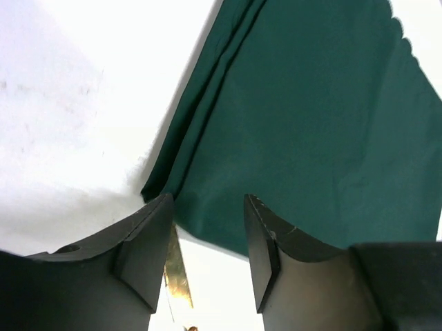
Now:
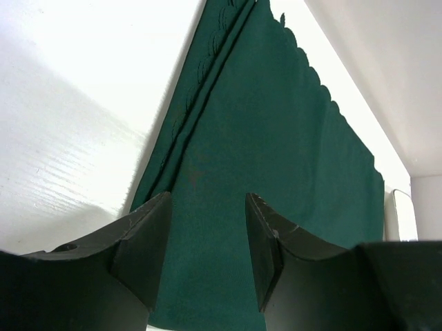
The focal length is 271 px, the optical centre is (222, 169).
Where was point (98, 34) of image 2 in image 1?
out of view
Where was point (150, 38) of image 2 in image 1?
out of view
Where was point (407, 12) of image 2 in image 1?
out of view
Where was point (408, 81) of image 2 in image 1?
out of view
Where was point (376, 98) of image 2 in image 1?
out of view
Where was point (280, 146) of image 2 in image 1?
[338, 81]
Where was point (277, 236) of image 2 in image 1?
on the gripper
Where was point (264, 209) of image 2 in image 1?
on the gripper
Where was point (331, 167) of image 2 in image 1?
[392, 112]
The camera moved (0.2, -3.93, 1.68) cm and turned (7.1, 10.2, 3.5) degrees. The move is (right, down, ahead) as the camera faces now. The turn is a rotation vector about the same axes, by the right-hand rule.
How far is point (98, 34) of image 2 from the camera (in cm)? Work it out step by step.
Match in image 1: out of view, so can't triangulate
Depth by eye ≈ 19.0 cm
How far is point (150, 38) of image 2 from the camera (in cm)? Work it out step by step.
Match in image 1: out of view, so can't triangulate
Depth by eye ≈ 22.0 cm
